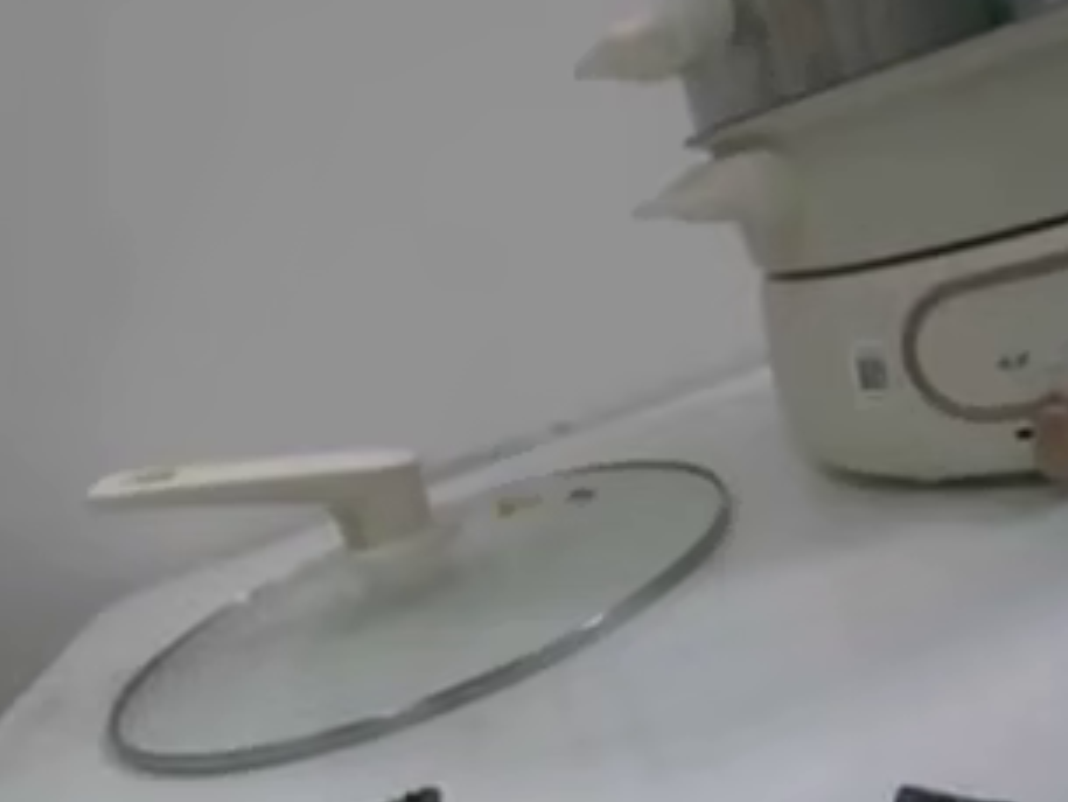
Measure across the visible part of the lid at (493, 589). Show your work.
Physical span ≈ 27.0 cm
Opposite edges: (118, 742), (728, 494)
Apparent span = √((728 - 118)² + (742 - 494)²) = 658 px
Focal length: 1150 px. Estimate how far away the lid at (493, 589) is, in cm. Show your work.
Depth = focal length × physical span / apparent span = 1150 × 27.0 / 658 = 47.2 cm
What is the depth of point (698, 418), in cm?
66.7
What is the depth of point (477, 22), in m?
0.695
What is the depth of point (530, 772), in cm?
33.3
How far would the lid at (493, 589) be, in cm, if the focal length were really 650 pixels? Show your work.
Depth = focal length × physical span / apparent span = 650 × 27.0 / 658 = 26.7 cm
